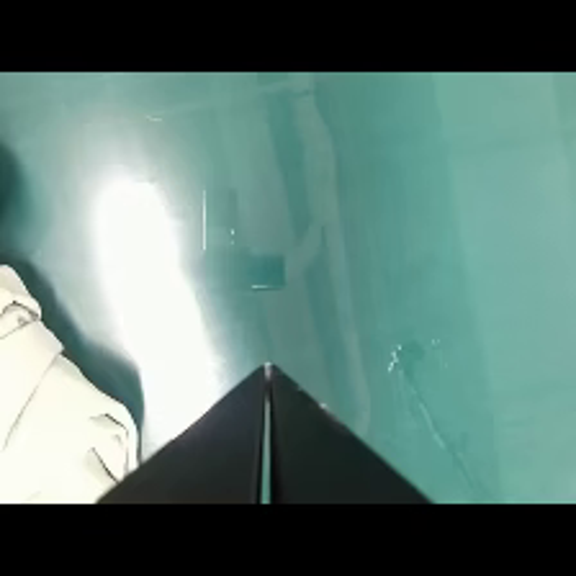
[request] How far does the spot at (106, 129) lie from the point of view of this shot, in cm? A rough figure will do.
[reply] Around 38 cm.
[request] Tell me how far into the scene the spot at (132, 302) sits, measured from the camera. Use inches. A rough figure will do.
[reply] Around 15 in.
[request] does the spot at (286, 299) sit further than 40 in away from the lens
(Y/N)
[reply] N.
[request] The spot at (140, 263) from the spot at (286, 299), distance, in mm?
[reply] Around 95 mm.
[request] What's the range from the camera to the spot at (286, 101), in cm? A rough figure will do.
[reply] Around 39 cm.
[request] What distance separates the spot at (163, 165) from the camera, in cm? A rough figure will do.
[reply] Around 38 cm.
